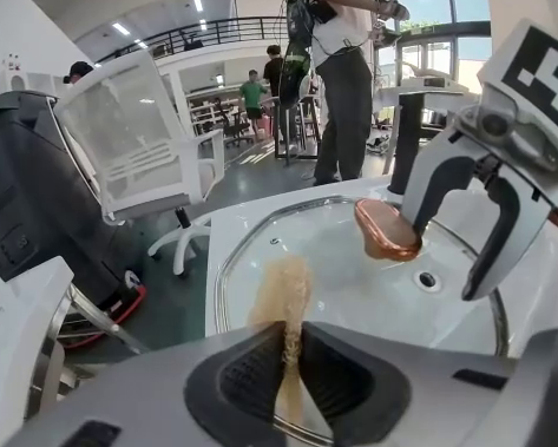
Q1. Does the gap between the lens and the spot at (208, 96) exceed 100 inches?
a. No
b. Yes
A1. b

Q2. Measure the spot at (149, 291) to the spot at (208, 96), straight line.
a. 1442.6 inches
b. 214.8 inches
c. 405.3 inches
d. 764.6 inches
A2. b

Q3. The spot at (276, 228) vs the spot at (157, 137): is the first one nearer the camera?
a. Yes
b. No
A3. a

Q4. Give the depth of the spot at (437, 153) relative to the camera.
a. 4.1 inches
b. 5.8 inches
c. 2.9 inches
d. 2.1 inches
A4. a

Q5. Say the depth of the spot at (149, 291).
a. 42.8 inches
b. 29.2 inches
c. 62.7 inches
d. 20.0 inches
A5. b

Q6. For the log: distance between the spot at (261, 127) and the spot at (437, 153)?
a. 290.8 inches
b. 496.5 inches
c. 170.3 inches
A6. c

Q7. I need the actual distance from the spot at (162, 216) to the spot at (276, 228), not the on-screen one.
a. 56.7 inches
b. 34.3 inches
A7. a

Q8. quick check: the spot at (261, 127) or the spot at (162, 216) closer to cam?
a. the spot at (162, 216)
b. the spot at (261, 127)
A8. a

